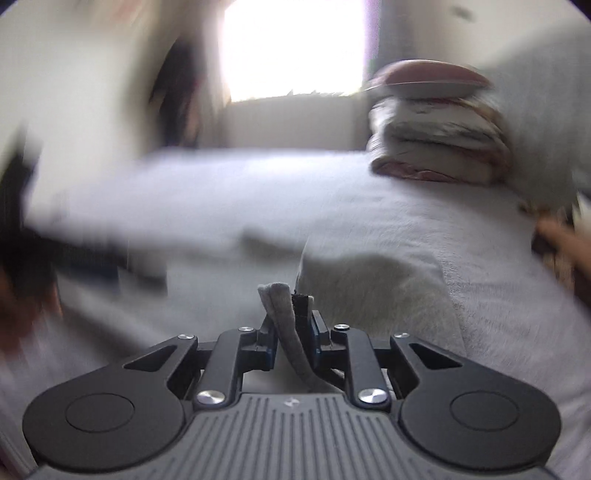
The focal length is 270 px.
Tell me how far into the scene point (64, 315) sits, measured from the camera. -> 24.6 cm
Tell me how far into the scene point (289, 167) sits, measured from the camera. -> 108.6 cm
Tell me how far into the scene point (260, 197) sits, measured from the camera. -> 68.2 cm
